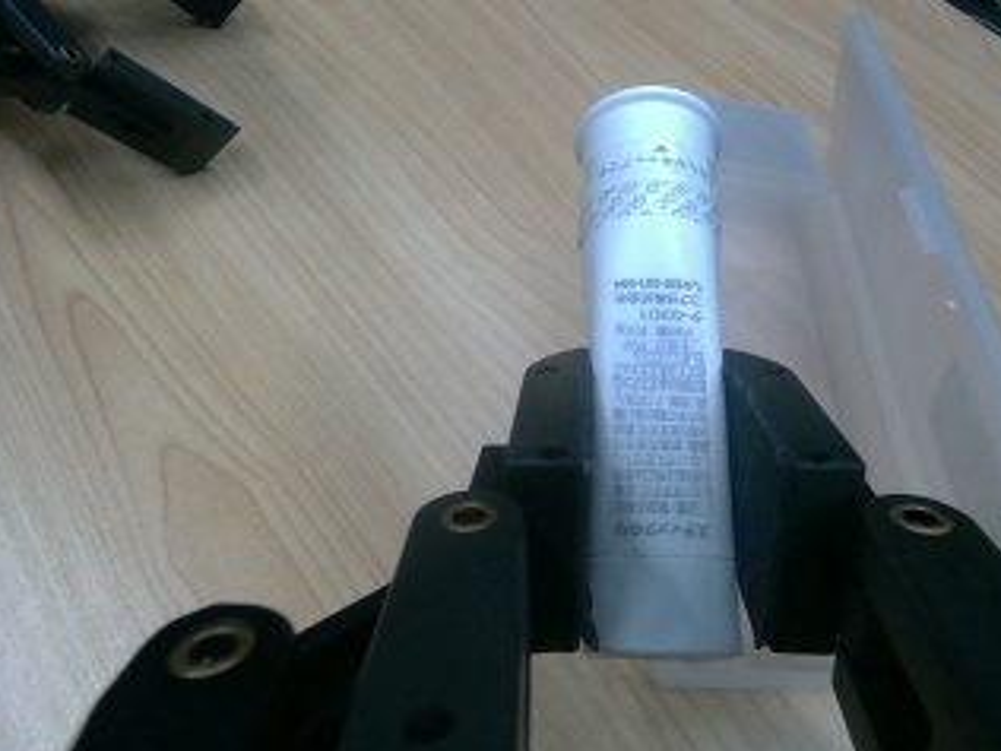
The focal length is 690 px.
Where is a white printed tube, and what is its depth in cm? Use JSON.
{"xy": [663, 546], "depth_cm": 8.9}
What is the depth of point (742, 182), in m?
0.254
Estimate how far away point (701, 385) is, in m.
0.097
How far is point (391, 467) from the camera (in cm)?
18.6
